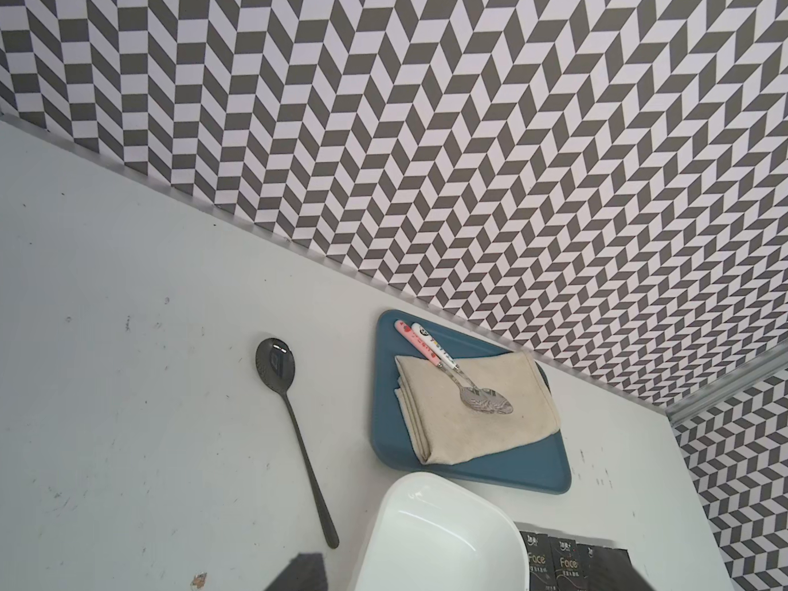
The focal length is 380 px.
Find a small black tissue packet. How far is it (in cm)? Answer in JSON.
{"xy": [541, 577], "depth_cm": 43.7}
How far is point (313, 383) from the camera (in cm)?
44.2
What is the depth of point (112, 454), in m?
0.31
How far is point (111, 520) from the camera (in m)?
0.29
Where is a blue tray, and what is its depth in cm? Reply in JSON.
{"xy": [530, 467], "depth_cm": 54.4}
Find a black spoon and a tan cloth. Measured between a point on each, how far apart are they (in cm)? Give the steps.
Black spoon: at (274, 359), depth ≈ 41.7 cm
Tan cloth: at (454, 434), depth ≈ 48.1 cm
Gap across the image ≈ 21.8 cm
Depth gap = 48.1 − 41.7 = 6.4 cm
Straight-line distance = √(gap across the image² + depth gap²) = √(21.8² + 6.4²) = 22.7 cm
